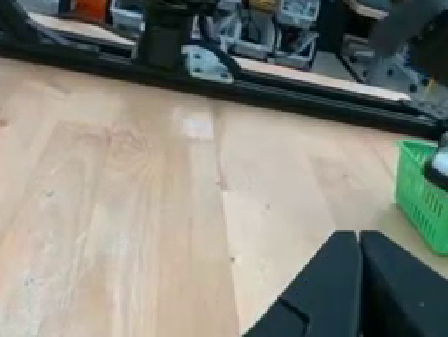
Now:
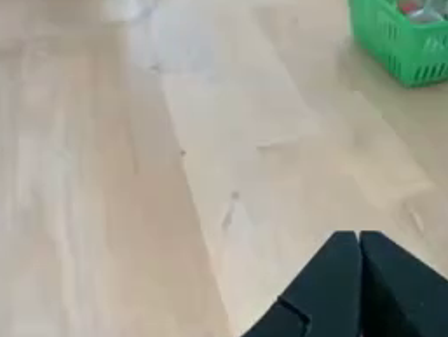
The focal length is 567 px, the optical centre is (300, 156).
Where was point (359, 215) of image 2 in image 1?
out of view
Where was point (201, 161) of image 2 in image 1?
[247, 270]
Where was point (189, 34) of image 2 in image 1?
[252, 163]
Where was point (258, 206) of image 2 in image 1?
hidden
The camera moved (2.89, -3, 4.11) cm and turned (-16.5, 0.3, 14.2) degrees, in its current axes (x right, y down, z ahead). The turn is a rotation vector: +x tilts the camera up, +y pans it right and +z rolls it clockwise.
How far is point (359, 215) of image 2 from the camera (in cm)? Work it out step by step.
In image 1: out of view, so can't triangulate
Depth by eye ≈ 32.0 cm
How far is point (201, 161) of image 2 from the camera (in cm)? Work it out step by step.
In image 1: (247, 270)
Lens distortion: small
Without the rotation = (247, 270) rotated by (16.5, -0.3, -14.2) degrees = (254, 116)
Shift in x = 254 − 201 = 53 px
Pixels from centre = 254 − 300 = -46 px
Depth = (focal length × move right − pixels from centre × move ahead) ÷ shift = (567 × 2.89 − (-46) × 4.11) ÷ 53 = (1638.63 − (-189.06)) ÷ 53 = 1827.69 ÷ 53 = 34.5 cm
